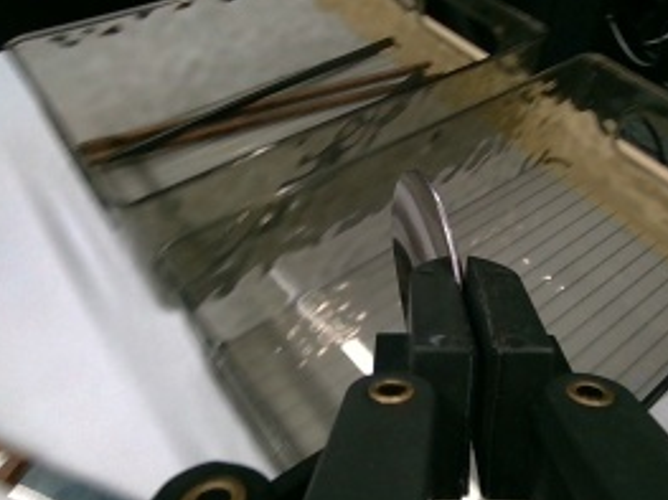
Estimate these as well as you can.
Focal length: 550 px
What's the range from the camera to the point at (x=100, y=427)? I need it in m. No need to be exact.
0.25 meters.

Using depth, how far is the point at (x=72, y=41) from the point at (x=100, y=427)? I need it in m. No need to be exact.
0.21 meters.

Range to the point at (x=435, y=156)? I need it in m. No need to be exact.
0.28 meters.

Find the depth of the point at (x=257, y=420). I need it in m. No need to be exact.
0.25 meters.

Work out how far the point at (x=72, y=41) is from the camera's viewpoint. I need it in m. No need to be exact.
0.33 meters.

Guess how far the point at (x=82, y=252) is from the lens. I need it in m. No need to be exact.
0.32 meters.

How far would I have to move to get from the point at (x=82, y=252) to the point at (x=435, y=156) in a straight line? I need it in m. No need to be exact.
0.20 meters.

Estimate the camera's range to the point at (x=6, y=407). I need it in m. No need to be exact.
0.26 meters.

